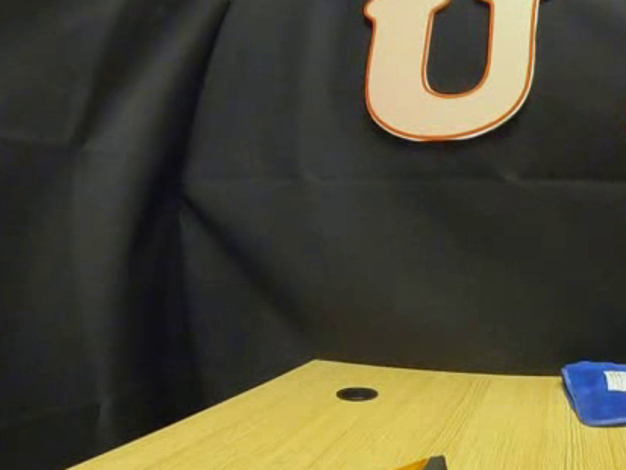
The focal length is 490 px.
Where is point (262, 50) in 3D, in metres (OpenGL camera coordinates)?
(-0.126, 0.369, -0.849)

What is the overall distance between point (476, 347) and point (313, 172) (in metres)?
0.402

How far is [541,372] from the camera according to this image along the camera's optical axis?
24.04 inches

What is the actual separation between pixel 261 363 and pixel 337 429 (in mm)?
332

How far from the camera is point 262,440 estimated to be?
0.481 m

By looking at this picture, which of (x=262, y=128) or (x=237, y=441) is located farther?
(x=262, y=128)

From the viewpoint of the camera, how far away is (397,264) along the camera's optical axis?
0.714 meters

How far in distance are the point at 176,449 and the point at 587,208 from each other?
613 millimetres

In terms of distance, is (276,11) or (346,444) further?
(276,11)

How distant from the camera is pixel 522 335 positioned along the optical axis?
2.048 feet

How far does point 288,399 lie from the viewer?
0.613 meters

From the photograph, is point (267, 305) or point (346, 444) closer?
point (346, 444)

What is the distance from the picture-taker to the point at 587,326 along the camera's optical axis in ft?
1.884

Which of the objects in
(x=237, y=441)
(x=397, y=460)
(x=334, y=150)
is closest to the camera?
(x=397, y=460)

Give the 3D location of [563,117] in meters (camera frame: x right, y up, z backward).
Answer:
(0.332, 0.193, -0.589)

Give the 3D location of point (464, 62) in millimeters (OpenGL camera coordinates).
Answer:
(206, 298, -672)

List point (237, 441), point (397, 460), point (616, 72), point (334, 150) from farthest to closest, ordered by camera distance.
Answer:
1. point (334, 150)
2. point (616, 72)
3. point (237, 441)
4. point (397, 460)

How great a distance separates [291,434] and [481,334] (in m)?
0.330

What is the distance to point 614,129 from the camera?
0.549 metres

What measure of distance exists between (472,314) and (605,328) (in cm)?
19.5

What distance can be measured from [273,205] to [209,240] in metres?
0.136

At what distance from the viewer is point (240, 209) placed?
0.834 m

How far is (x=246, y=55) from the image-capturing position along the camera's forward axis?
2.822 ft
